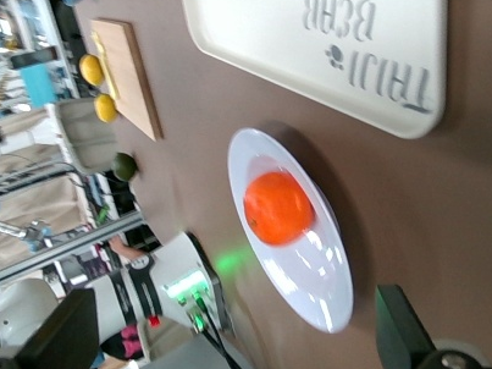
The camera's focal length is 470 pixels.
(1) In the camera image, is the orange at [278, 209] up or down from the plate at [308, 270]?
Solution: up
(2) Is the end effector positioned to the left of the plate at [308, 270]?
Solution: yes
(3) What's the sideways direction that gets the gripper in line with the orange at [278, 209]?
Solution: right
